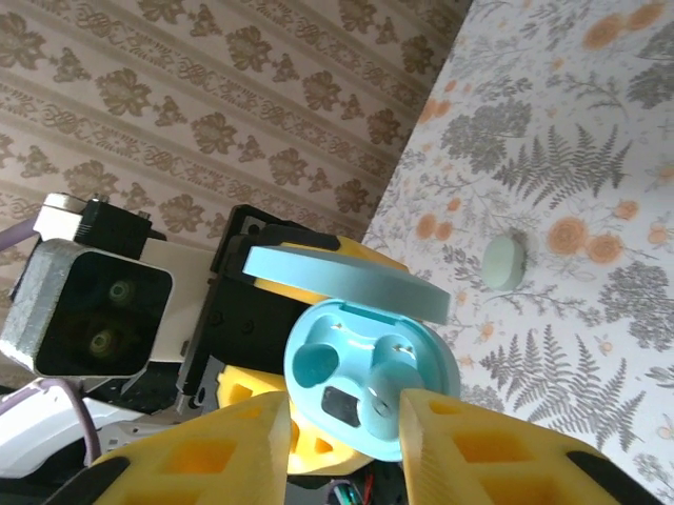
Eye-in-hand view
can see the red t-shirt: no
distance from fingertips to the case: 0.024 m
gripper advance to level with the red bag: can't see any red bag
